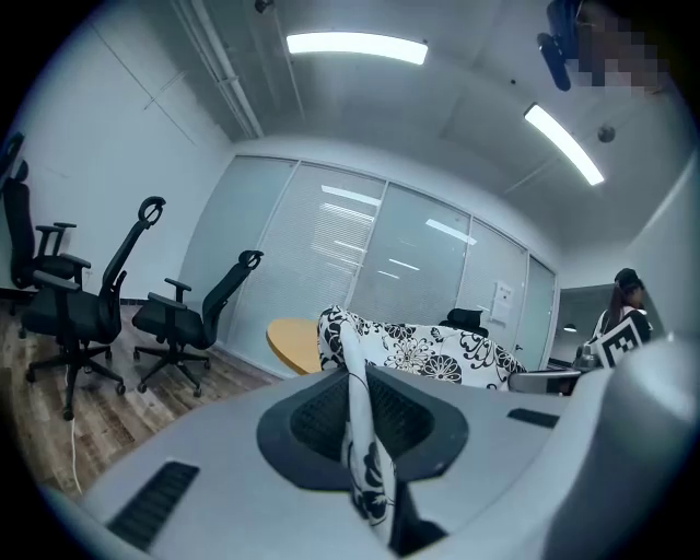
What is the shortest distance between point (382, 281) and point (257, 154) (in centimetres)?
225.7

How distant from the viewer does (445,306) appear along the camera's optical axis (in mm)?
1519

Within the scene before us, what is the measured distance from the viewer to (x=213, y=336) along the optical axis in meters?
0.915

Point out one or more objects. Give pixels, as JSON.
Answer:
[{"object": "cushion", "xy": [421, 351]}]

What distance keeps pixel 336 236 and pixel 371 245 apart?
354mm

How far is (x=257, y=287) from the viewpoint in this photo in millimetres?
1499

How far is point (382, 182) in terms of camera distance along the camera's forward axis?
66.30 inches

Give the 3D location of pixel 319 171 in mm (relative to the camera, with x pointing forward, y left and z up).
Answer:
(1676, 358, 1241)

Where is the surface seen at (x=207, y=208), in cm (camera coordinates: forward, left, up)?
(157.1, 178.7, 88.4)

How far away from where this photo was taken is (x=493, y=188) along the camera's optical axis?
5.757 feet

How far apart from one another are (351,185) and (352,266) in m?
0.915

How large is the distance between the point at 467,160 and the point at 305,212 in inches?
95.07

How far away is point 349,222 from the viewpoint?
1.610 m

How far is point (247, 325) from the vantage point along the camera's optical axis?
4.746 feet

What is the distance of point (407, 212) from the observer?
5.399 ft
